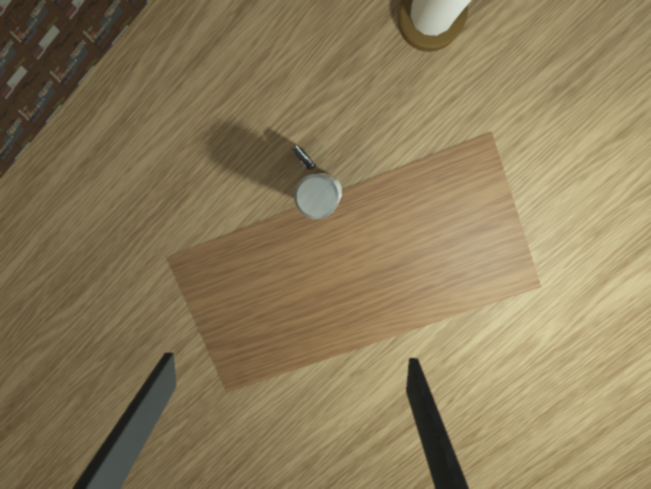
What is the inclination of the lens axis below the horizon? 79°
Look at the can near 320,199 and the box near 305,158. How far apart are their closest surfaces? 10 millimetres
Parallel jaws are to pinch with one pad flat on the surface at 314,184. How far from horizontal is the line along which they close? 90°
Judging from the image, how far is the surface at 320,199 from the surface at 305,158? 100 millimetres
